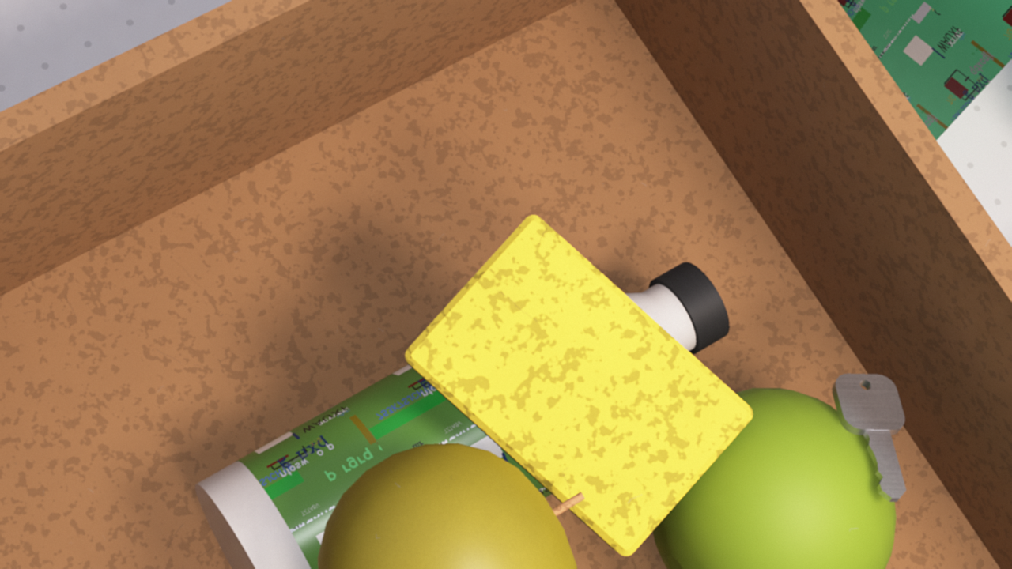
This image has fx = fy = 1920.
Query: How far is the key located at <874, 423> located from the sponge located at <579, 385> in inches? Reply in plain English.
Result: Going straight from the key located at <874, 423> to the sponge located at <579, 385> covers 4.1 in.
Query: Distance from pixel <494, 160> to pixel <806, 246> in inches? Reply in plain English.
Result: The estimated distance from pixel <494, 160> to pixel <806, 246> is 4.7 in.
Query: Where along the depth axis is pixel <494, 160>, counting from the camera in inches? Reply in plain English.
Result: Seen from the camera, pixel <494, 160> lies at a depth of 28.1 in.
